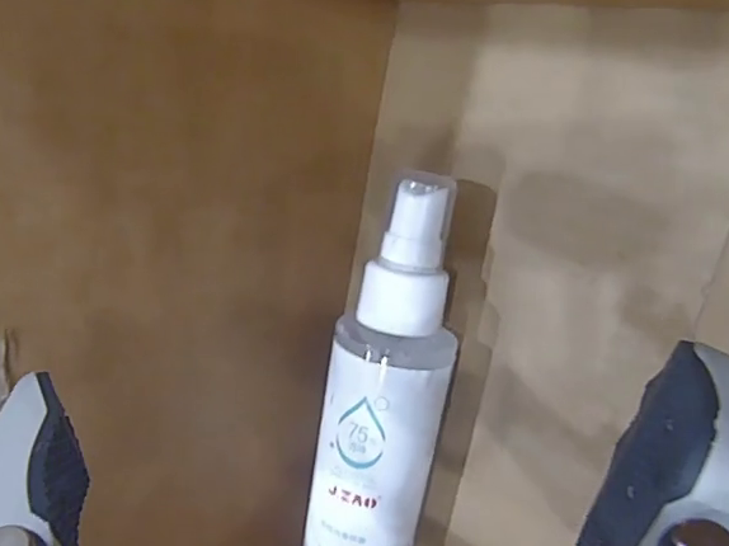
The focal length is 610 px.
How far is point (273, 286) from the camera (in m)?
0.195
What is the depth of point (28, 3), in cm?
11.6
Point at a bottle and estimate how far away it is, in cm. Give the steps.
Location: (393, 363)
Edges: (329, 374), (445, 397)
Span in the image = sqrt((445 - 329)**2 + (397 - 374)**2) = 118 px
Actual span ~ 3.6 cm
Distance from the camera = focal length * actual span / span in the image = 610 * 3.6 / 118 = 18.6 cm
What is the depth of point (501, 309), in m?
0.188
